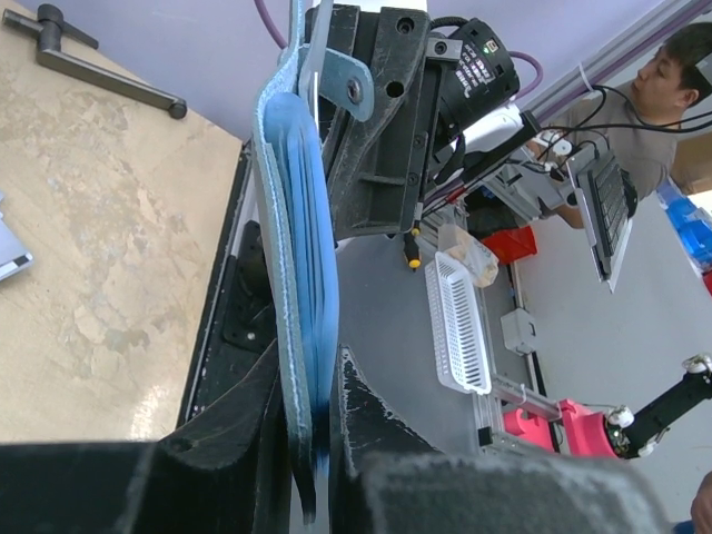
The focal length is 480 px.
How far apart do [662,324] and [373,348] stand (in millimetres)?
2186

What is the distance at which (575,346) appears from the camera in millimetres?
2644

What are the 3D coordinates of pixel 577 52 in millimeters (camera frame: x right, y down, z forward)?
(318, -307, 694)

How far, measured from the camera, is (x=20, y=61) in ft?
1.87

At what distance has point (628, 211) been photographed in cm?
88.8

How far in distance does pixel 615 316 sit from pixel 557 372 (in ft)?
1.39

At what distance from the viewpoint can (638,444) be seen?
0.94 metres

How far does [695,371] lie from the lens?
0.92 meters

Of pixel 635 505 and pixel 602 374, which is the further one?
pixel 602 374

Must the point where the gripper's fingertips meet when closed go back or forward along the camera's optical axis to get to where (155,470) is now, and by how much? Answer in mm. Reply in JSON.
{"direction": "back", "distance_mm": 114}

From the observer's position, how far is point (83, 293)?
0.49 meters

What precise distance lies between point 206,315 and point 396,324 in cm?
34.8

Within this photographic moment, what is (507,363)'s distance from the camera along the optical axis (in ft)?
8.69

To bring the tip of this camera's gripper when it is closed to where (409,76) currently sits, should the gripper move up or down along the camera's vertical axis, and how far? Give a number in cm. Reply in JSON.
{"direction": "up", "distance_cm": 10.7}

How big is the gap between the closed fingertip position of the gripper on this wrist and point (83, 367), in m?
0.41

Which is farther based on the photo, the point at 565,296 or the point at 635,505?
the point at 565,296

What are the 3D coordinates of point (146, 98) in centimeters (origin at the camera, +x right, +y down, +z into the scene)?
(-30.0, -24.1, 67.1)

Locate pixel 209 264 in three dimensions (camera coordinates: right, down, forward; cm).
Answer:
(-19.4, -0.4, 62.5)

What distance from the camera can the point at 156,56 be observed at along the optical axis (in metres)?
0.69

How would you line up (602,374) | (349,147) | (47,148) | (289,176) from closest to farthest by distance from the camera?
(289,176) → (349,147) → (47,148) → (602,374)

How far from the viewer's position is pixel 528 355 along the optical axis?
2777mm

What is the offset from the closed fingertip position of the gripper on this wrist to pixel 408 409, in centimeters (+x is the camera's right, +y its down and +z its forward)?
(9.4, 19.5, 59.2)

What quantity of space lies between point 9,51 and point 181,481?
0.72 m

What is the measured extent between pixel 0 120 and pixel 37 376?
0.30m

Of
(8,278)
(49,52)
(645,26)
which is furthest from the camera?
(645,26)

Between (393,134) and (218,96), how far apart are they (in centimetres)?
60.7

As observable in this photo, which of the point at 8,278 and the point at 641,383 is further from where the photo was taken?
the point at 641,383
